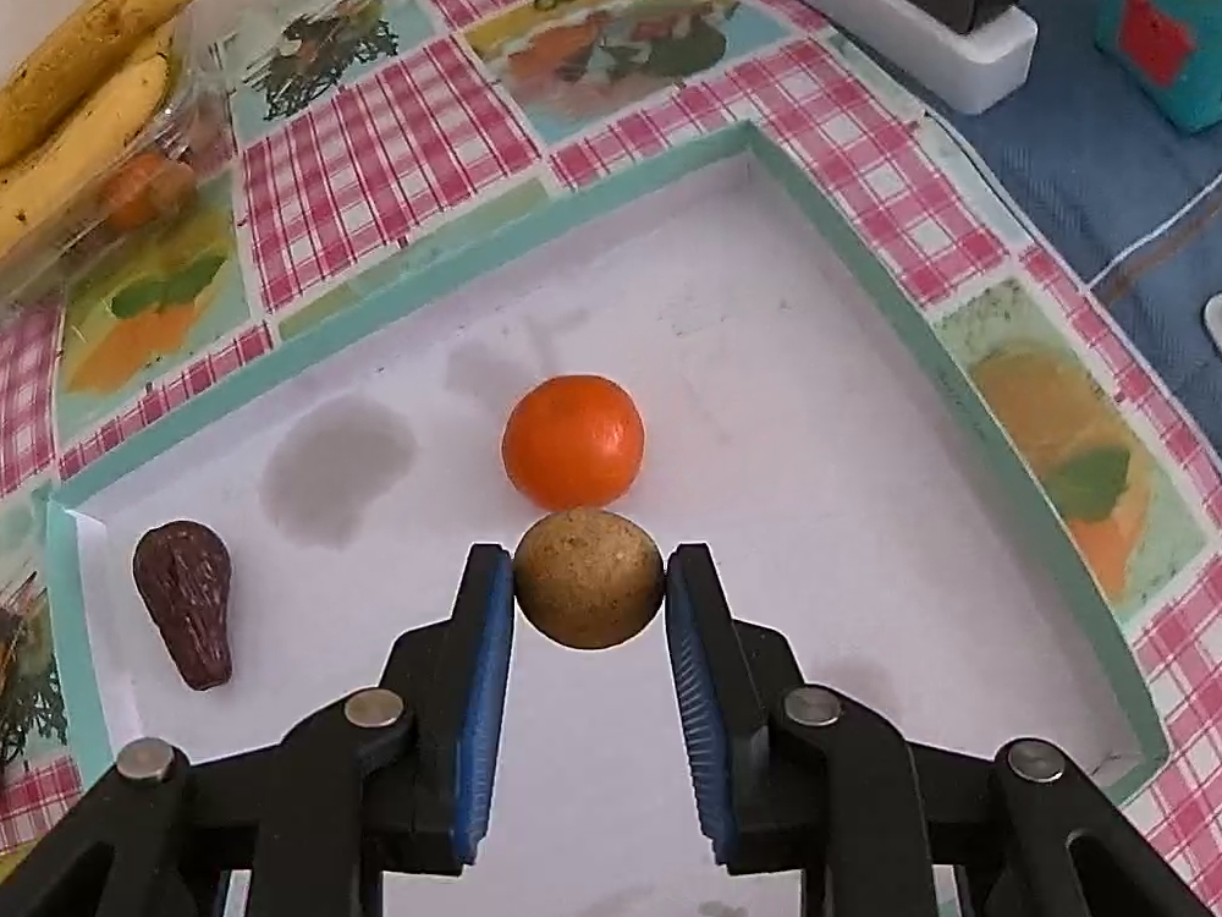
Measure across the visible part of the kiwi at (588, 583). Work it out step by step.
True size ≈ 2.3 cm
Edges: (588, 509), (588, 648)
Apparent size = 648 - 509 = 139 px
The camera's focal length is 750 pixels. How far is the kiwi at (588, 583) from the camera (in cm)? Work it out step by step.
Distance = focal length * true size / apparent size = 750 * 2.3 / 139 = 12.4 cm
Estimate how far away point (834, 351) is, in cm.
22.3
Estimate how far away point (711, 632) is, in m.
0.09
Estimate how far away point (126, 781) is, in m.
0.06
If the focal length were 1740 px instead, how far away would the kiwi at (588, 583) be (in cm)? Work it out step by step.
Distance = focal length * true size / apparent size = 1740 * 2.3 / 139 = 28.8 cm
